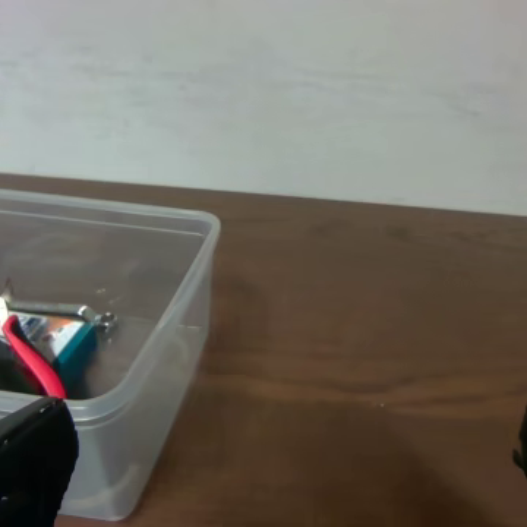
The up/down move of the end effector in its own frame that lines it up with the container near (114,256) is 0.073 m down.
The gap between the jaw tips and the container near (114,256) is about 0.293 m.
